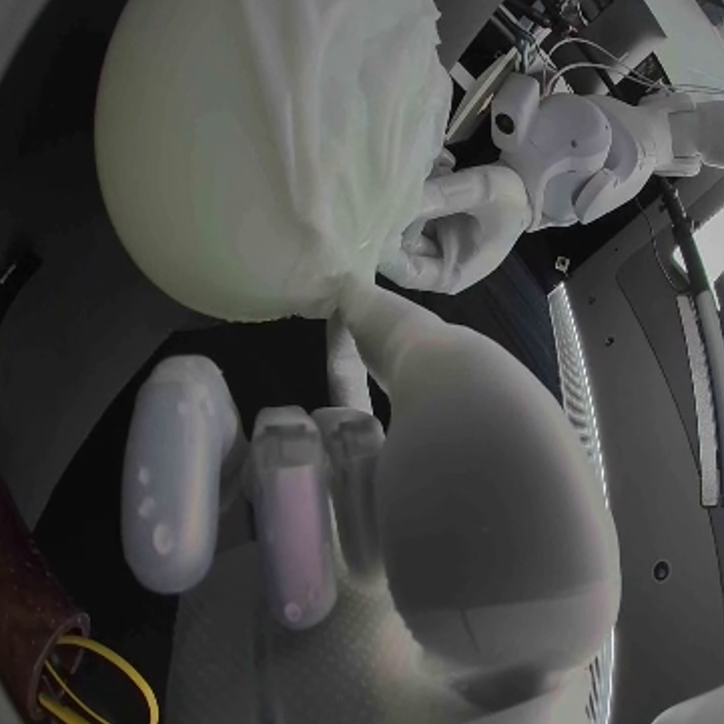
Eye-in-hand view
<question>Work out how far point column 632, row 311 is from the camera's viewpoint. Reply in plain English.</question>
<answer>I'd estimate 1.30 m.</answer>
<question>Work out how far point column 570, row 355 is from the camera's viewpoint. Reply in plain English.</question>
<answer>I'd estimate 1.75 m.</answer>
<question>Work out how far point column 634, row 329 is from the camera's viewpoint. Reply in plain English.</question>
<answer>I'd estimate 1.23 m.</answer>
